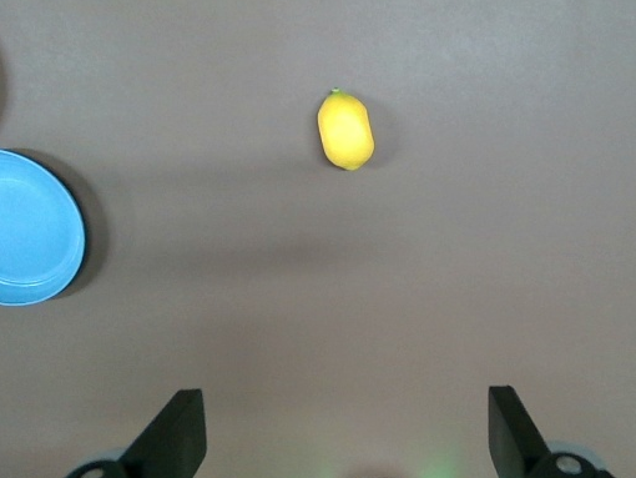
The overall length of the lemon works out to 9.4 cm.
